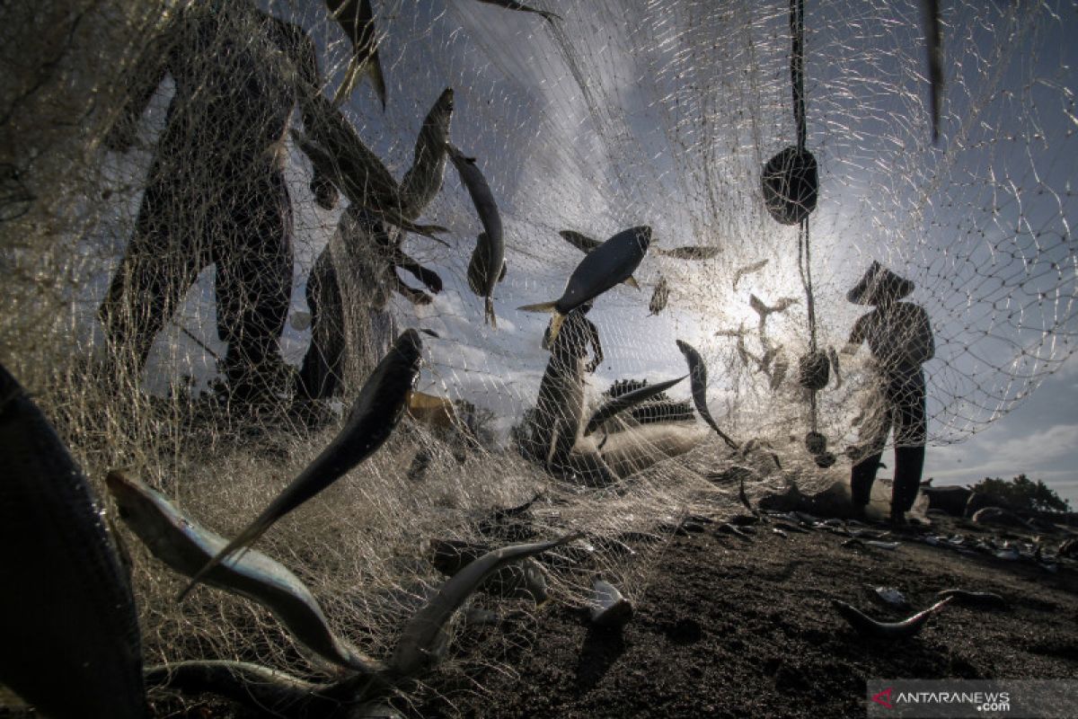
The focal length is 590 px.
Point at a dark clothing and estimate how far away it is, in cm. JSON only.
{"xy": [895, 401], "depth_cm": 386.5}
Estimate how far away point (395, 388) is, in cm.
117.7
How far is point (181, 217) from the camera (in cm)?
162.6
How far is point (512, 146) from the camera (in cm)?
297.9
